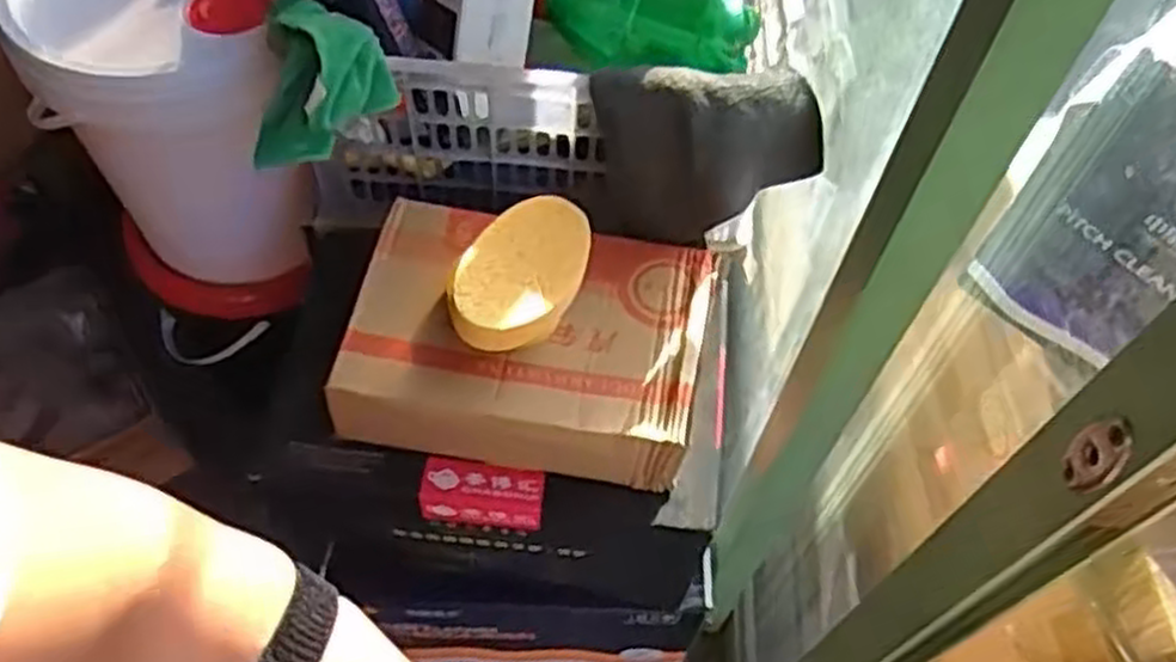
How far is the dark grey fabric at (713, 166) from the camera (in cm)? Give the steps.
Edge pixels: (606, 155), (822, 155)
Actual span ≈ 18.4 cm
Span in pixels = 822 - 606 = 216 px
Focal length ≈ 940 px
Distance = focal length * actual span / span in pixels = 940 * 18.4 / 216 = 80.1 cm
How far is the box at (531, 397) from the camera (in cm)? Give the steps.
Edge pixels: (350, 314), (697, 373)
Actual span ≈ 30.5 cm
Span in pixels = sqrt((697 - 350)^2 + (373 - 314)^2) = 352 px
Distance = focal length * actual span / span in pixels = 940 * 30.5 / 352 = 81.4 cm
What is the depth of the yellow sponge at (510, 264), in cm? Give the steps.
Edge pixels: (520, 201), (520, 348)
Actual span ≈ 12.1 cm
Span in pixels = 348 - 201 = 147 px
Distance = focal length * actual span / span in pixels = 940 * 12.1 / 147 = 77.4 cm
